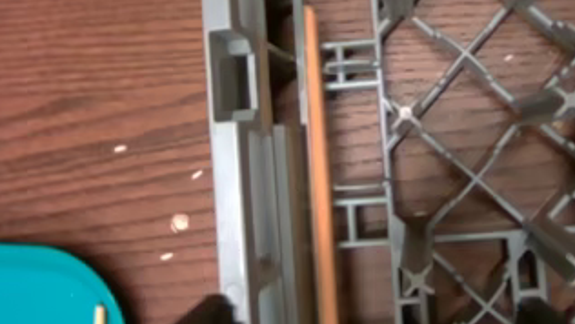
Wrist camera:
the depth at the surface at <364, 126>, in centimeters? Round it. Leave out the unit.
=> 28
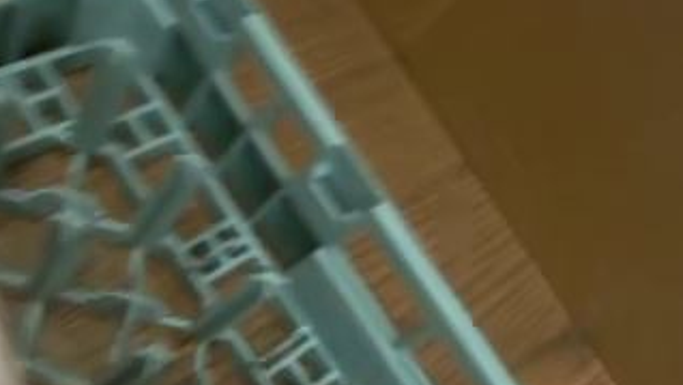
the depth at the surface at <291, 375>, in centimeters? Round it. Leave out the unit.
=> 32
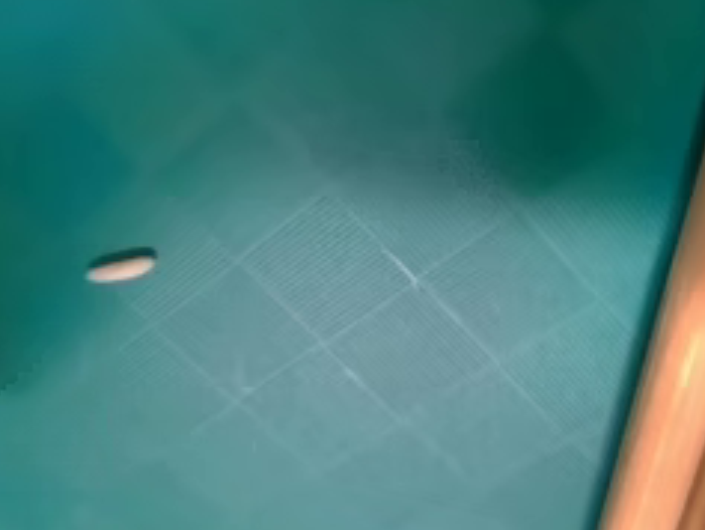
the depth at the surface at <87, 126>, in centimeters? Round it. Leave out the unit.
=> 9
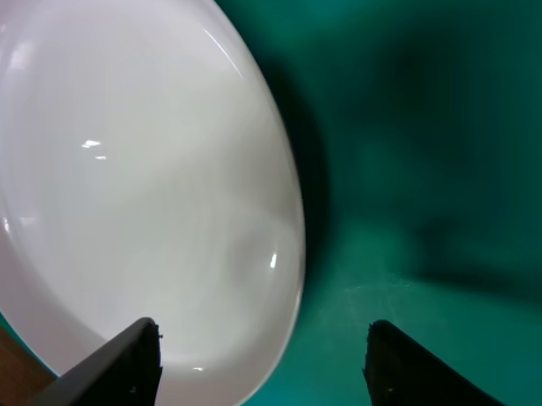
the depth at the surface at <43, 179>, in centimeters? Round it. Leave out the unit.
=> 17
